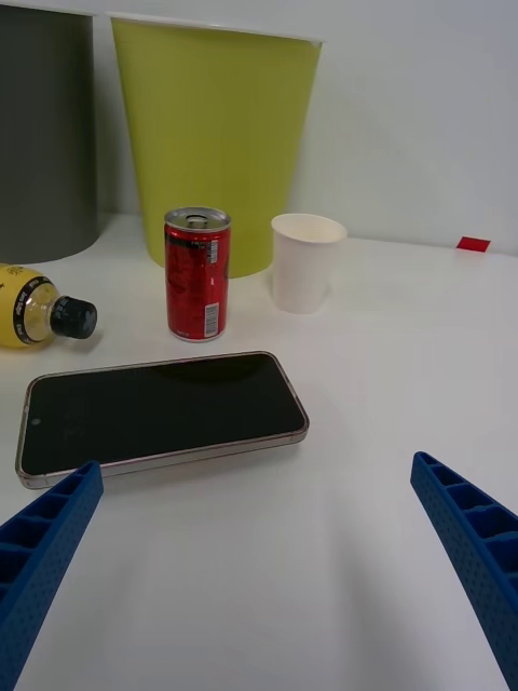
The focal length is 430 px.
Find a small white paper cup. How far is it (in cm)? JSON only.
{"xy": [303, 261], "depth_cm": 38.7}
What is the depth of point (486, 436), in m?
0.317
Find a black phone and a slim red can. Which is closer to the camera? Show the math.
Black phone: pixel (159, 410), depth ≈ 25.3 cm
Slim red can: pixel (198, 272), depth ≈ 32.9 cm
Compare the depths: 25.3 < 32.9
Answer: black phone
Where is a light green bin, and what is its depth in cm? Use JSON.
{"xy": [216, 139], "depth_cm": 37.9}
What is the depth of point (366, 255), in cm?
57.0
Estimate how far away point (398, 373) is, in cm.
36.9
